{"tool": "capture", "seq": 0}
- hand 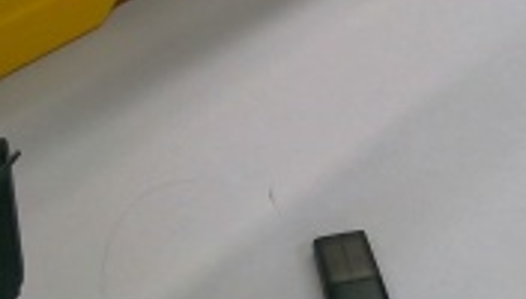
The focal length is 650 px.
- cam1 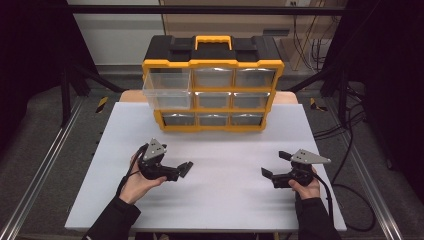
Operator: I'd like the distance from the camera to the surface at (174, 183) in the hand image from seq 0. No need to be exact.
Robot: 209 mm
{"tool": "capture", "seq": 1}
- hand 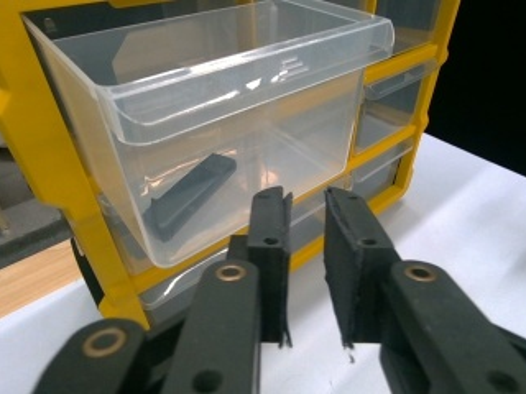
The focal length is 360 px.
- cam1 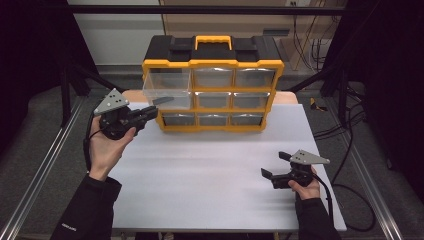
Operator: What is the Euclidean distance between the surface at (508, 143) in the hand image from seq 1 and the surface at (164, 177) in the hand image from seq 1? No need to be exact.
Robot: 1097 mm
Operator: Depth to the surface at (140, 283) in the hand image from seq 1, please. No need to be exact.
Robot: 258 mm
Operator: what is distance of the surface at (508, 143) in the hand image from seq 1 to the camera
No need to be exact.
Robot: 955 mm
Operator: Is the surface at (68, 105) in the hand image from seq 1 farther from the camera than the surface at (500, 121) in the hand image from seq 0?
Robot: No
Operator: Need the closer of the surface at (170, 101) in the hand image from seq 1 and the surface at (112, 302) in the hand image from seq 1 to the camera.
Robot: The surface at (170, 101) in the hand image from seq 1
